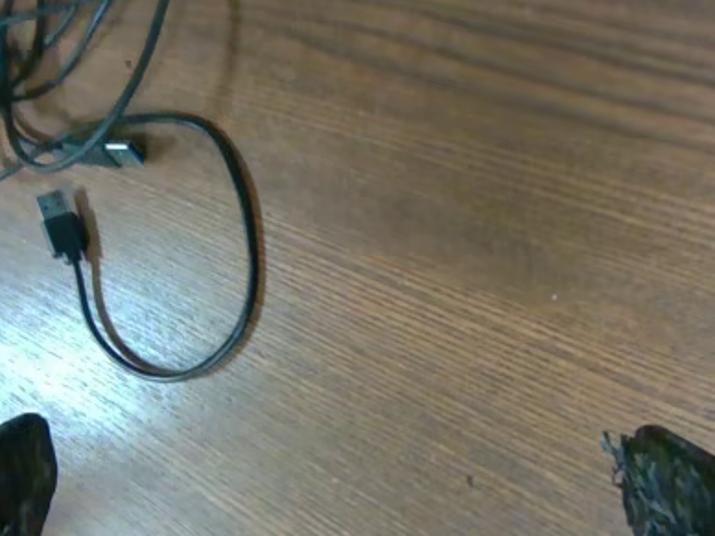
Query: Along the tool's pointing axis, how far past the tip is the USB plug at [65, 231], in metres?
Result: The USB plug at [65, 231]: 0.17m.
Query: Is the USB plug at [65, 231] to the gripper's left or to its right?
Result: Hmm, left.
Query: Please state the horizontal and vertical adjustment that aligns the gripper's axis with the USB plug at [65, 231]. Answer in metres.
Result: It's 0.13m to the left and 0.04m down in the gripper's frame.
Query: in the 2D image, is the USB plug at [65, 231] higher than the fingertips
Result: Yes.
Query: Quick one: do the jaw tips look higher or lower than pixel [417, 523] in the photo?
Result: In the photo, the jaw tips appear higher than pixel [417, 523].
